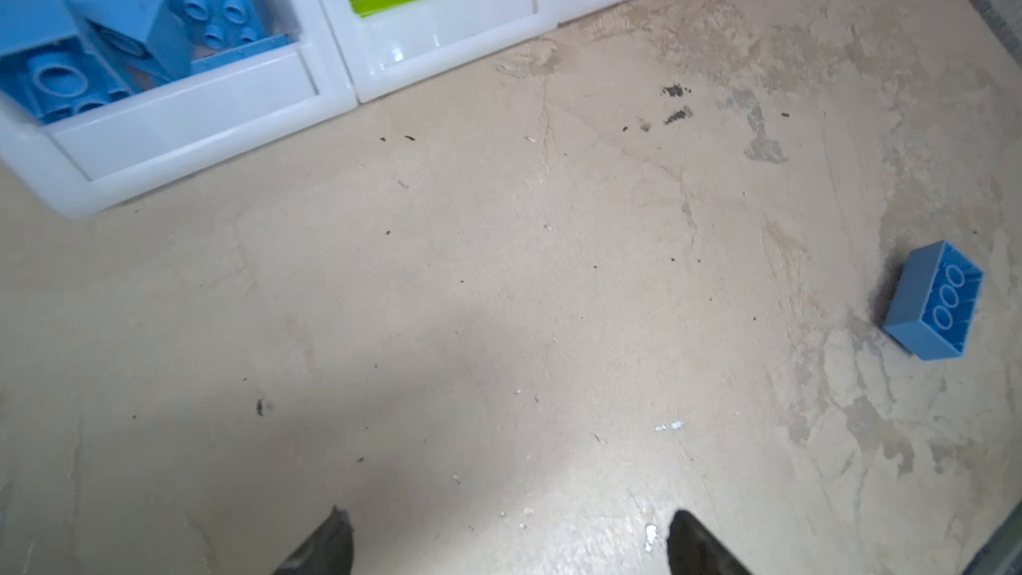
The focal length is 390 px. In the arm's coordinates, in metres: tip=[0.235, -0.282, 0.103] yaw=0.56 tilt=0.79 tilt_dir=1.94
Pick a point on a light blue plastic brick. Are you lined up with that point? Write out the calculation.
Light blue plastic brick: at (937, 301)
Spot straight below the gripper: (469, 486)
Offset right in the image ~ 0.272 m
Offset up in the image ~ 0.089 m
Image right, in the arm's axes = (cos(yaw), sin(yaw)) = (cos(0.56), sin(0.56)) = (0.847, 0.531)
Image up, in the arm's axes = (-sin(yaw), cos(yaw)) = (-0.531, 0.847)
Move = offset right * image right + offset up * image up = 0.272 * (0.847, 0.531) + 0.089 * (-0.531, 0.847) = (0.183, 0.220) m
Goal = tip + move = (0.235, -0.282) + (0.183, 0.220) = (0.418, -0.062) m
Distance to move = sqrt(0.183**2 + 0.220**2) = 0.286 m
Lined up (within 0.02 m)? 0.286 >= 0.02, so no
